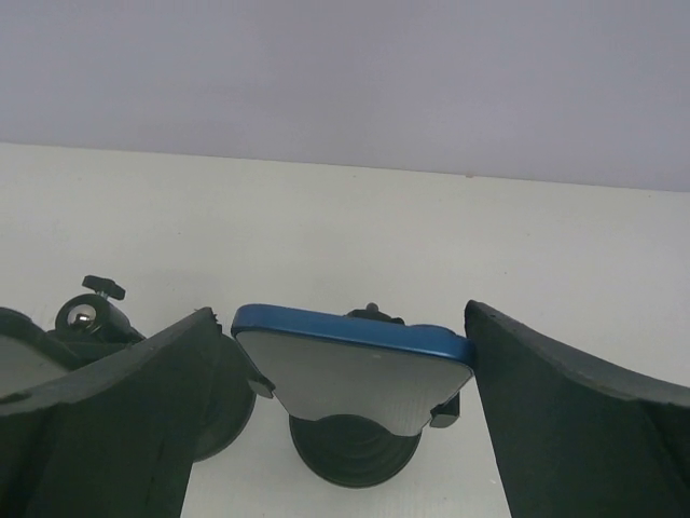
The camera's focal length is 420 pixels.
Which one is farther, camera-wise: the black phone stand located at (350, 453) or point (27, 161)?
point (27, 161)

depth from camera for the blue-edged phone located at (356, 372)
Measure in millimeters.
roughly 134 millimeters

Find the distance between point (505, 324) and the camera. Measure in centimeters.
roughly 11.9 centimeters

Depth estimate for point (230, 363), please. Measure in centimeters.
roughly 36.4 centimeters

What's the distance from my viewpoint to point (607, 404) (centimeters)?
roughly 6.9 centimeters

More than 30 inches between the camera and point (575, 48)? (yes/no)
no

